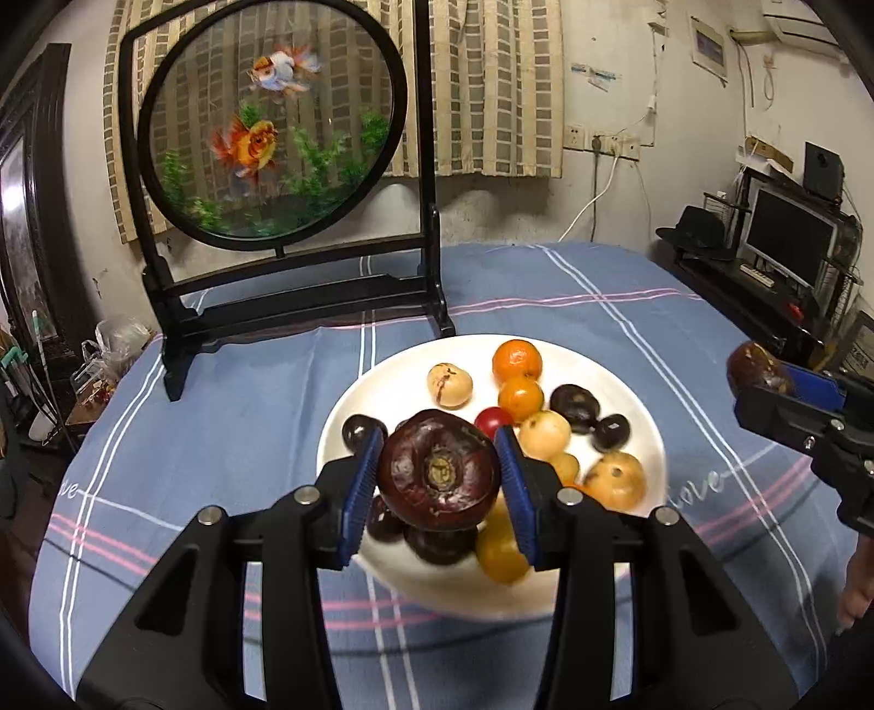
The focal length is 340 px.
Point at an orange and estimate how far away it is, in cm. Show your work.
Location: (517, 358)
Edges: (492, 364), (540, 357)
Apparent size = √((540 − 492)² + (364 − 357)²) = 49 px
True size ≈ 4.3 cm
Distance = focal length × true size ÷ apparent size = 340 × 4.3 ÷ 49 = 29.8 cm
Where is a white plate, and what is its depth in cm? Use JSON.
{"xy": [393, 390], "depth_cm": 28.8}
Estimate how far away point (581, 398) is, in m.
0.255
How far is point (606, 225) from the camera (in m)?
1.038
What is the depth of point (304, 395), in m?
0.302
